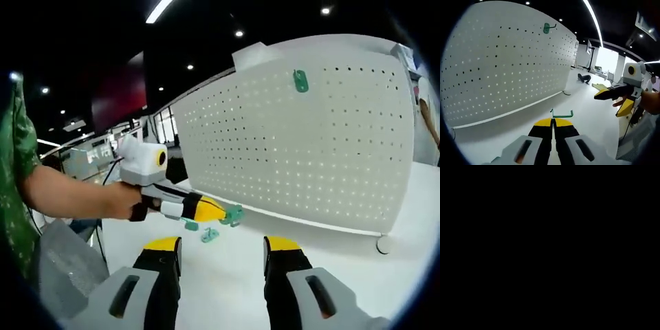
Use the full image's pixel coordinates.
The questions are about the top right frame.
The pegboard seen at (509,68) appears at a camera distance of 17.6 centimetres.
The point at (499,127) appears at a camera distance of 15.9 centimetres.
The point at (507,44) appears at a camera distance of 14.3 centimetres.
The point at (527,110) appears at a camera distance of 27.2 centimetres.
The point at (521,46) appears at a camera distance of 17.3 centimetres.
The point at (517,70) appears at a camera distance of 19.8 centimetres.
